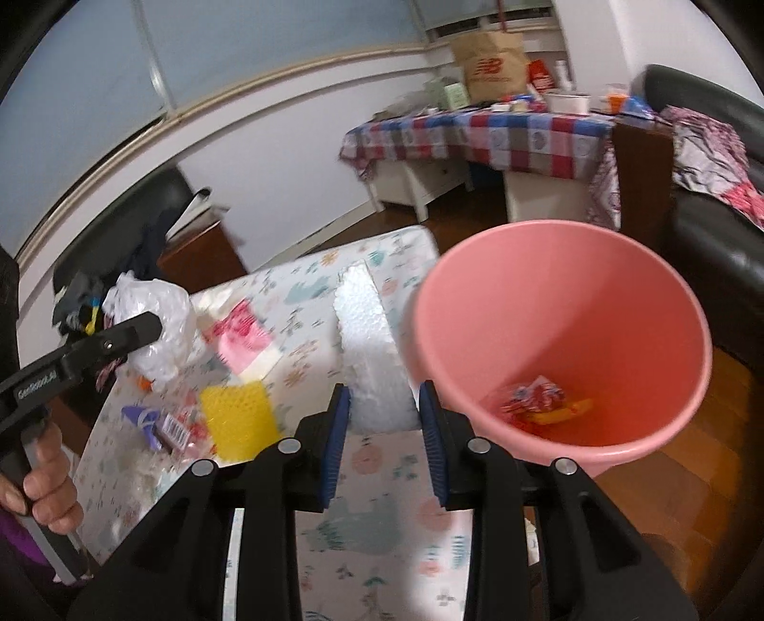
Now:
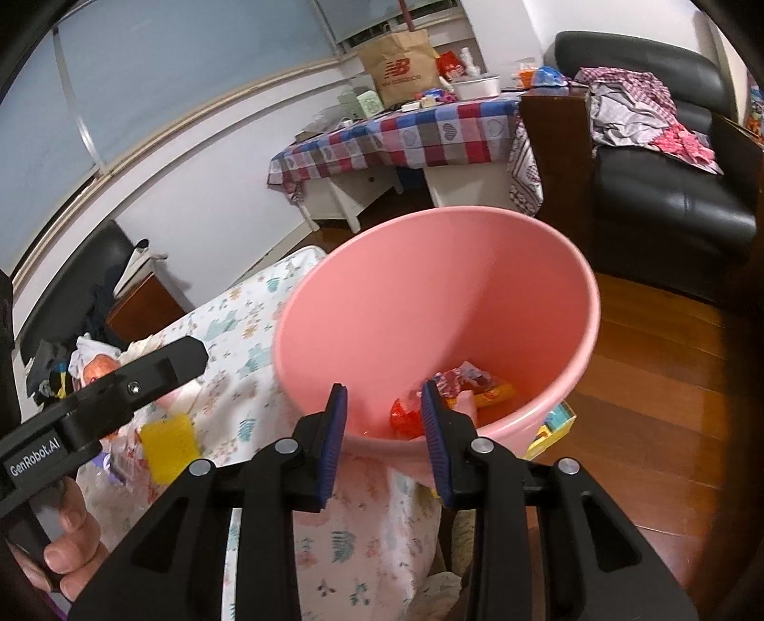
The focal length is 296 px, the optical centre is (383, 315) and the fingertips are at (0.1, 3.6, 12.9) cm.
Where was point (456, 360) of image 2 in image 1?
[534, 372]
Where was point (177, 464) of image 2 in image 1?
[245, 435]
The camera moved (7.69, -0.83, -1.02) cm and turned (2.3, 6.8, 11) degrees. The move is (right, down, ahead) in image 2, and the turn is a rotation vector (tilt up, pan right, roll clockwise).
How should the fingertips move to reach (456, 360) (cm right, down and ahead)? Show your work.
Same point in image 1: (534, 372)
Lens distortion: too large to triangulate
Depth by eye ≈ 38.1 cm
Right of the camera ≈ 9.7 cm
Down from the camera ≈ 6.0 cm
From the fingertips = (right, down, depth) − fingertips = (9.7, 6.0, 38.1) − (0.1, 3.6, 12.9) = (9.6, 2.4, 25.2) cm
Would closing now pinch that exact spot? no
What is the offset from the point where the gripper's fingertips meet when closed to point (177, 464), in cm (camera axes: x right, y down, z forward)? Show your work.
Same point in image 1: (245, 435)
Lens distortion: too large to triangulate
Depth by eye ≈ 18.6 cm
Right of the camera ≈ -18.0 cm
Down from the camera ≈ 13.0 cm
From the fingertips = (right, down, depth) − fingertips = (-18.0, 13.0, 18.6) − (0.1, 3.6, 12.9) = (-18.1, 9.4, 5.7) cm
Would closing now pinch that exact spot? no
